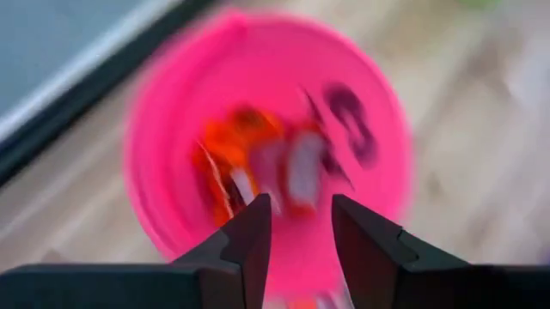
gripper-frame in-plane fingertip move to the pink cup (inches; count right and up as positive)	-1, 2
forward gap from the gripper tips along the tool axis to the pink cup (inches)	3
